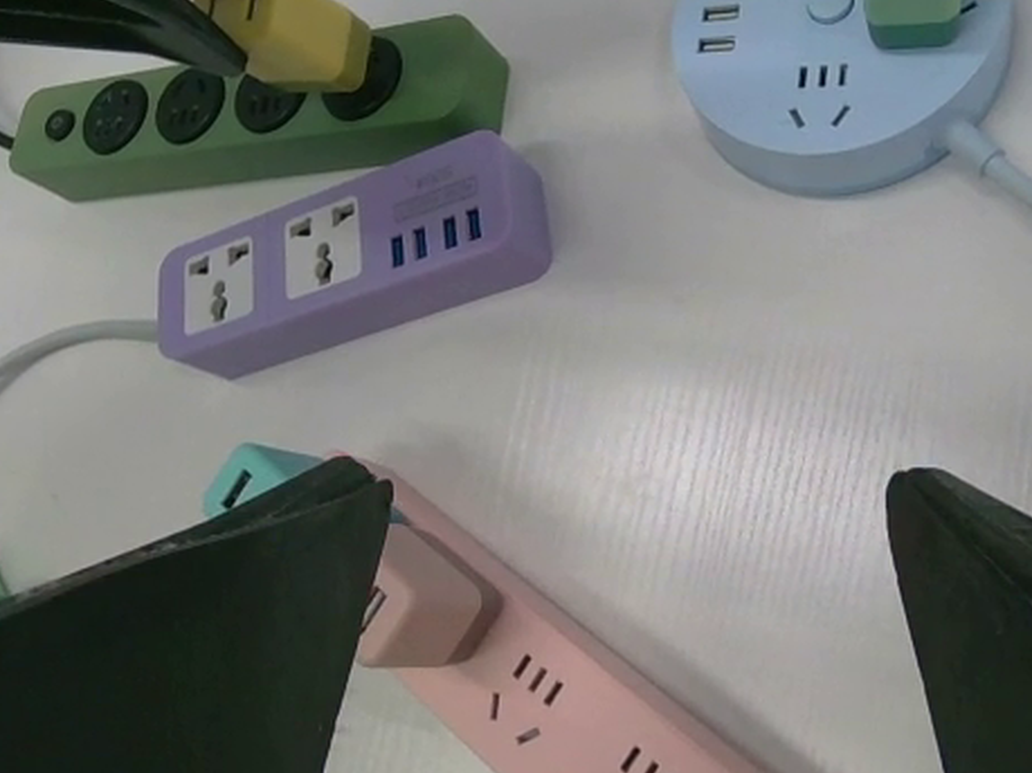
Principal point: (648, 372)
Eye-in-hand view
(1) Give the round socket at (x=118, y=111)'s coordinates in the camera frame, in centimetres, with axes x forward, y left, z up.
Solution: 38.8, 23.6, 11.6
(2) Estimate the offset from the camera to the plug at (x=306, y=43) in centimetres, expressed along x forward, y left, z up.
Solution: 29.0, 11.3, 10.9
